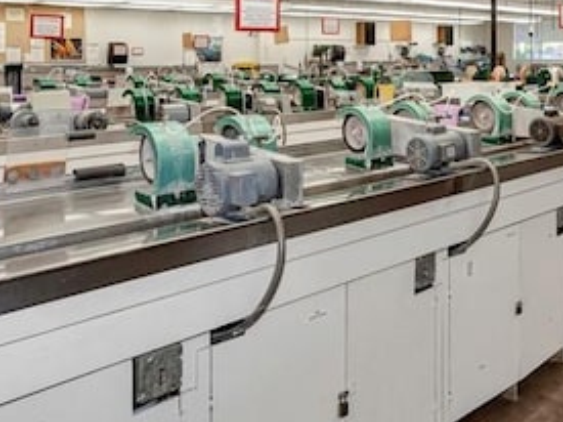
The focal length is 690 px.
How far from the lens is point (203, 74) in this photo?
374 inches

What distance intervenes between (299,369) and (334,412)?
8.0 inches

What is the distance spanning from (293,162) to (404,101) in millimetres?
1064

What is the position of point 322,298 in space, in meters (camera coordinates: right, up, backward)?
(0.12, -0.23, -1.91)

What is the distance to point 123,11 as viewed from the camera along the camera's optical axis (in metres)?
13.5

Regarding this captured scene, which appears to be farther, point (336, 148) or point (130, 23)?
point (130, 23)

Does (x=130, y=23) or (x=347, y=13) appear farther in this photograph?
(x=130, y=23)

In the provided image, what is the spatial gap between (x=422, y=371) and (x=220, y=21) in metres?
12.9

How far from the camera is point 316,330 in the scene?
1.91 m

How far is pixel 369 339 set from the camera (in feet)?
6.77

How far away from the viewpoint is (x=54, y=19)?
6528mm

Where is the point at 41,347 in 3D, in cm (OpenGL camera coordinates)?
(-45, -25, -143)

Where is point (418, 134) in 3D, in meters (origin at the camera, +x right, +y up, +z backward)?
(0.47, 0.26, -2.27)

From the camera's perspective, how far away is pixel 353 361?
6.64 feet

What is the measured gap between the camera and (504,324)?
100 inches

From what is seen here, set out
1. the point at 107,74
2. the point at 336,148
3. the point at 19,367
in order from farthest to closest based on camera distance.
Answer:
the point at 107,74 > the point at 336,148 > the point at 19,367

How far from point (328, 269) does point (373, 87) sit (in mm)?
5707

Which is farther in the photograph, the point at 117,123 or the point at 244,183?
the point at 117,123

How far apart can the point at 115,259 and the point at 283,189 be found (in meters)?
0.49

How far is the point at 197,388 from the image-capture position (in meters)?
1.68

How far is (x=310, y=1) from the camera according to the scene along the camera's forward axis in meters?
10.6

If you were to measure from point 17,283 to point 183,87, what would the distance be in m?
6.26

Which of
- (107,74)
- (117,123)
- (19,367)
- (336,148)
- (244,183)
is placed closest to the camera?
(19,367)
